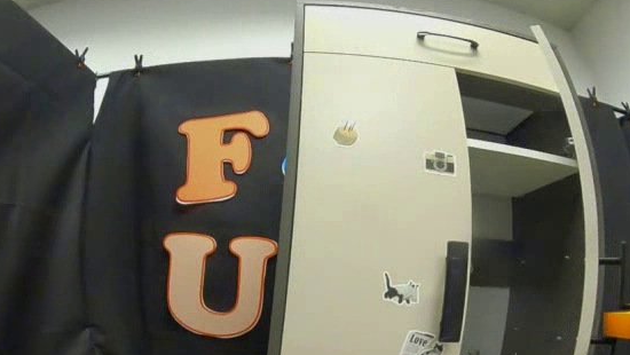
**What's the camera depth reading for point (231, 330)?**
approximately 89.3cm

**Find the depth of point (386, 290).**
approximately 46.4cm

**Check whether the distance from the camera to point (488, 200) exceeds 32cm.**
yes

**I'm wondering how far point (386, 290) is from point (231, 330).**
approximately 61.5cm

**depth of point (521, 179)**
approximately 66.4cm

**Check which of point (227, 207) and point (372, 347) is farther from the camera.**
point (227, 207)

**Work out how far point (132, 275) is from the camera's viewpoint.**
approximately 97.4cm

